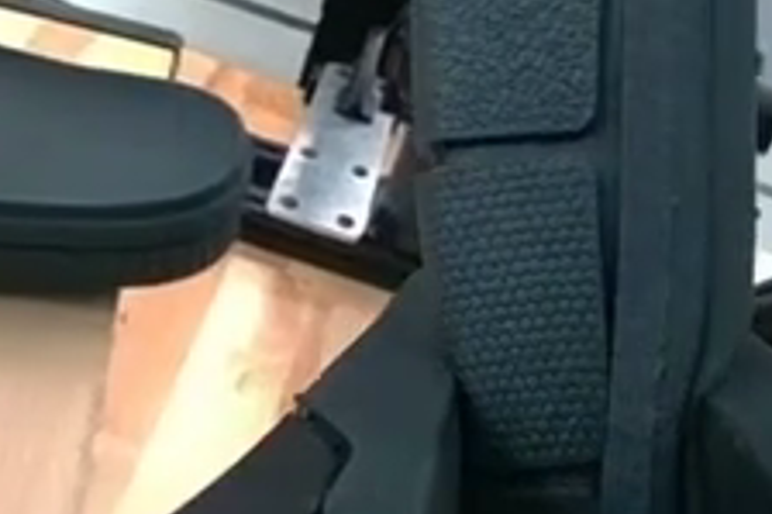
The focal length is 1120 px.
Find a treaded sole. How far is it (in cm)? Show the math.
Pixel: (532, 15)
Edge pixels: (418, 101), (752, 121)
Apparent size = √((752 − 418)² + (121 − 101)²) = 335 px
Actual size ≈ 2.6 cm
Depth = focal length × actual size / apparent size = 1120 × 2.6 / 335 = 8.7 cm
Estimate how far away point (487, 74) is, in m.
0.085
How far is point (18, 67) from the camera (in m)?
0.300
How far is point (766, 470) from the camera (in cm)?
7.1
